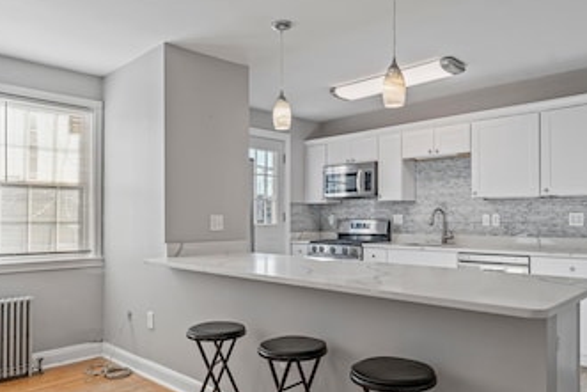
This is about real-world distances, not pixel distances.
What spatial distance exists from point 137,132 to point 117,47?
0.65 metres

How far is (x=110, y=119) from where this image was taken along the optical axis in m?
4.28

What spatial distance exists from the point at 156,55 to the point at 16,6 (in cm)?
99

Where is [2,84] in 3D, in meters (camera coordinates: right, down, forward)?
(-2.31, -0.87, 3.80)

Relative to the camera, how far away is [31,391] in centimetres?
338

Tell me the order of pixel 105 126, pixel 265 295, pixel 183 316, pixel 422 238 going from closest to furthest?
1. pixel 265 295
2. pixel 183 316
3. pixel 105 126
4. pixel 422 238

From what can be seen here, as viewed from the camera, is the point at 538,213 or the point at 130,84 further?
the point at 538,213

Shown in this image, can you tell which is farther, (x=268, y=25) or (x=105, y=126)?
(x=105, y=126)

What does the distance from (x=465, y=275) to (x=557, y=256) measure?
2143mm

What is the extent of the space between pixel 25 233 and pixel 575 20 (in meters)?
4.39

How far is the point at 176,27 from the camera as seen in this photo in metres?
3.35

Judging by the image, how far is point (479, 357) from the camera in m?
1.95

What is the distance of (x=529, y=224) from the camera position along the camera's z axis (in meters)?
4.93

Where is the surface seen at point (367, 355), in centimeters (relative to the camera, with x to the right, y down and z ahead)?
(35, 77, 231)

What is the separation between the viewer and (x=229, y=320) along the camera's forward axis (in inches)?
121

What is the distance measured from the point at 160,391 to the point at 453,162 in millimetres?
3840

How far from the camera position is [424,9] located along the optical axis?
3.16 metres

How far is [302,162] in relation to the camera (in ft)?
21.1

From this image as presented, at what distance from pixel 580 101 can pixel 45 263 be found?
4.73 meters

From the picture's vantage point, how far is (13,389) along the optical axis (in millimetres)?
3414

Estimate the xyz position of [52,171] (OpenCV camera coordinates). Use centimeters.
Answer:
(-208, -20, 409)

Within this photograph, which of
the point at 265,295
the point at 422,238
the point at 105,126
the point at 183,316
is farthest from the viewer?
the point at 422,238

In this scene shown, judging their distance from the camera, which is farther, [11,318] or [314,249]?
[314,249]
